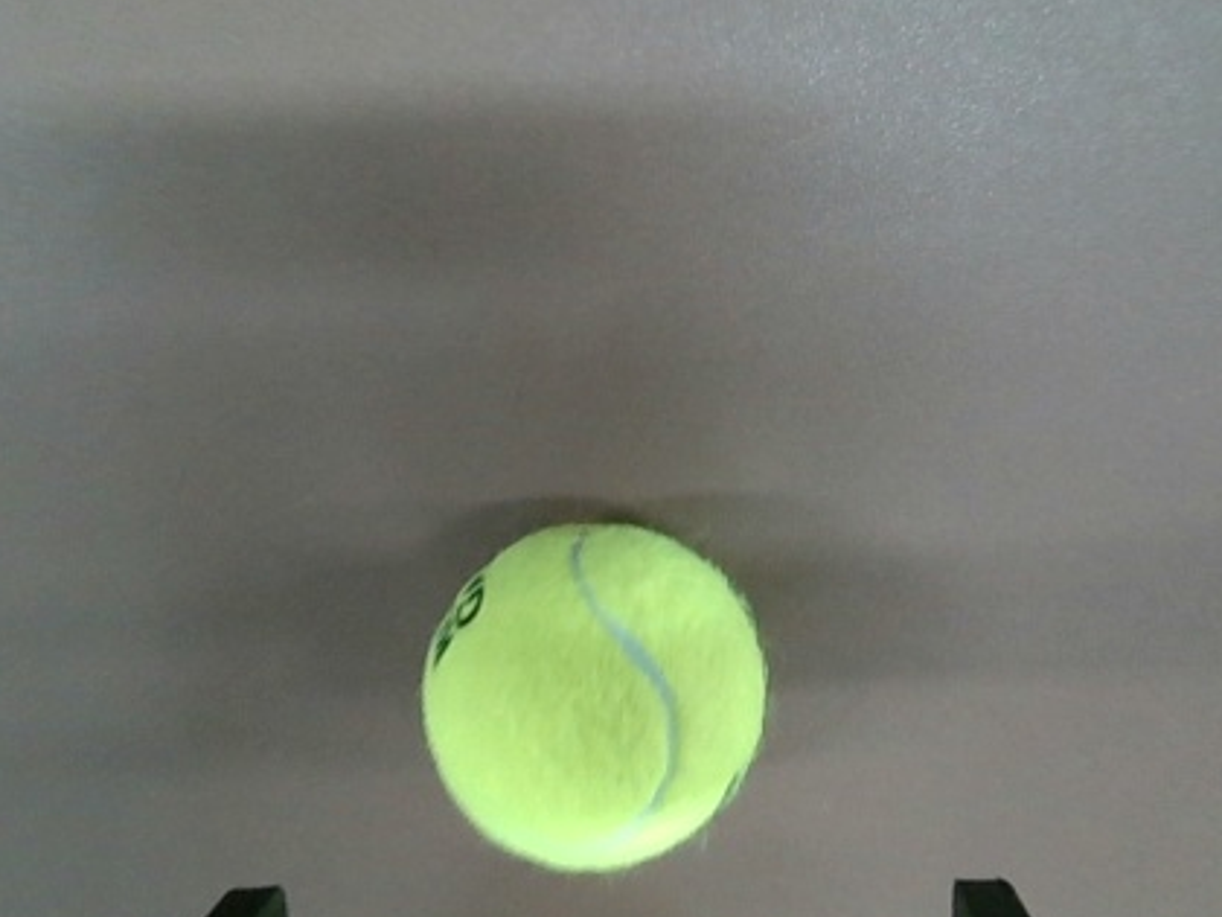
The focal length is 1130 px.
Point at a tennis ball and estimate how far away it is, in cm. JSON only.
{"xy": [594, 671], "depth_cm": 20.0}
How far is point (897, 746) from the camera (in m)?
0.260
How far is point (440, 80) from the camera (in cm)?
21.6
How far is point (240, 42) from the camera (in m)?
0.214
